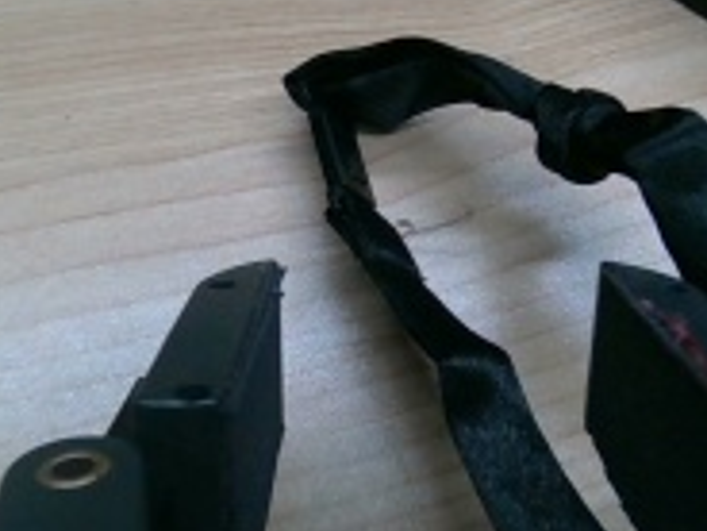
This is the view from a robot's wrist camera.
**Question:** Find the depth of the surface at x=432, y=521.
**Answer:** Around 4.7 inches

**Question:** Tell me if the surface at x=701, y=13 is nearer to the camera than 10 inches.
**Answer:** Yes

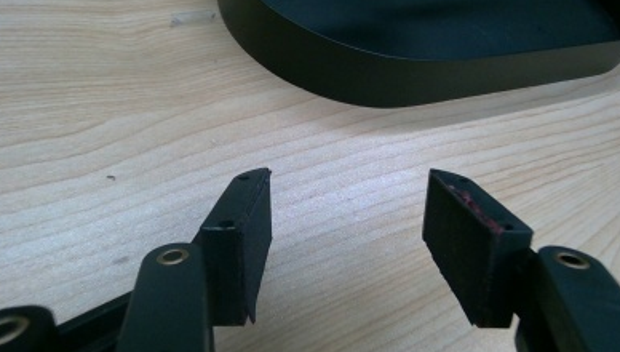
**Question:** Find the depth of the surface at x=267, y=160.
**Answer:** Around 5.4 inches

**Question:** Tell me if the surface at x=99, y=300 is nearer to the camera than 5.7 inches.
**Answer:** Yes

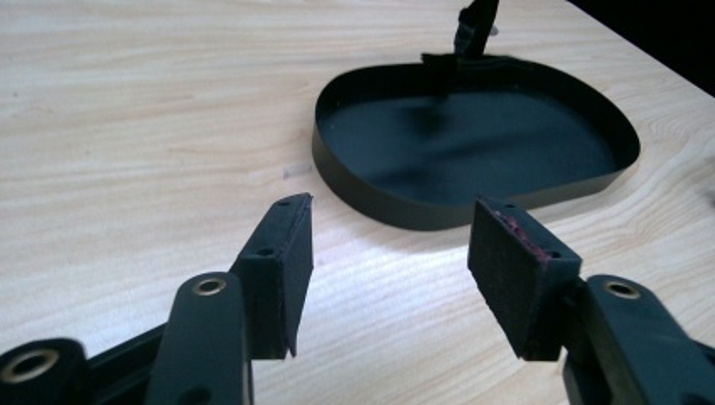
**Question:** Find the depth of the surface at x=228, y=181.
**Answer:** Around 9.7 inches

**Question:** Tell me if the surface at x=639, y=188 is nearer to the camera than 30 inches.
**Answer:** Yes

